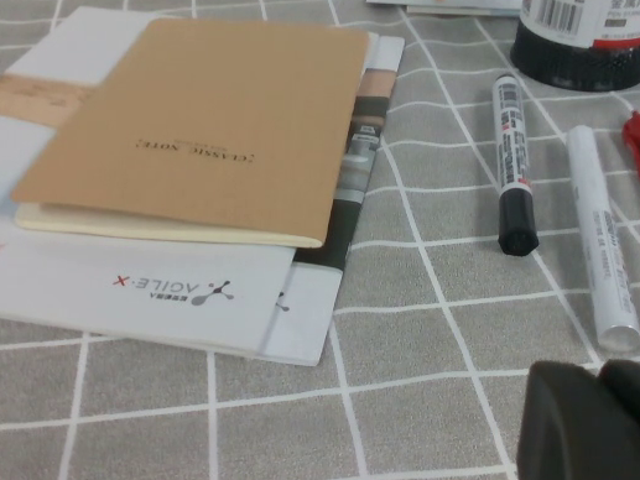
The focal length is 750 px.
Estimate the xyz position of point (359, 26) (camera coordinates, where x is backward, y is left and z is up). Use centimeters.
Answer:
(-52.3, -2.7, 14.7)

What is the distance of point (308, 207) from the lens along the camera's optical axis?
34.4 cm

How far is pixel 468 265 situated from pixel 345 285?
0.182 feet

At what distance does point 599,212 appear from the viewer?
0.339 meters

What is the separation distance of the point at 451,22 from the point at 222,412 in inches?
14.03

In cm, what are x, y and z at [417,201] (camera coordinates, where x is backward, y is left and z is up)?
(-36.7, -4.8, 1.9)

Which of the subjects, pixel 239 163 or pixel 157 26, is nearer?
pixel 239 163

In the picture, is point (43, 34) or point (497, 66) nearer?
point (497, 66)

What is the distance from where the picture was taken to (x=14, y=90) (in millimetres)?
451

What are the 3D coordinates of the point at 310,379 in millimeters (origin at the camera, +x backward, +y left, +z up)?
(-281, 4, -52)

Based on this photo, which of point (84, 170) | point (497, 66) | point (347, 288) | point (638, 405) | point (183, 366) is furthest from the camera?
point (497, 66)

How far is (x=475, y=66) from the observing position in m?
0.476

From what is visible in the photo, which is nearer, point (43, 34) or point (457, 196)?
point (457, 196)

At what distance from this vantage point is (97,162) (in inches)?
14.31

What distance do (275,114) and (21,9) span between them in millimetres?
264

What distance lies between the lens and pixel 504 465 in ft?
0.827

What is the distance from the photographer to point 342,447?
0.258m

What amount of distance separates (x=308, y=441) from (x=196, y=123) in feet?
0.654

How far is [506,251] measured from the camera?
0.336 meters

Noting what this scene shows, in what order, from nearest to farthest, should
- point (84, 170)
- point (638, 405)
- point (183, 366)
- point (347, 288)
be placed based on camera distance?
1. point (638, 405)
2. point (183, 366)
3. point (347, 288)
4. point (84, 170)

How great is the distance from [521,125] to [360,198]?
9.9cm

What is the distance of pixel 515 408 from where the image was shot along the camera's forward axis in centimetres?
27.1

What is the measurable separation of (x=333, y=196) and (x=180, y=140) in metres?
0.089
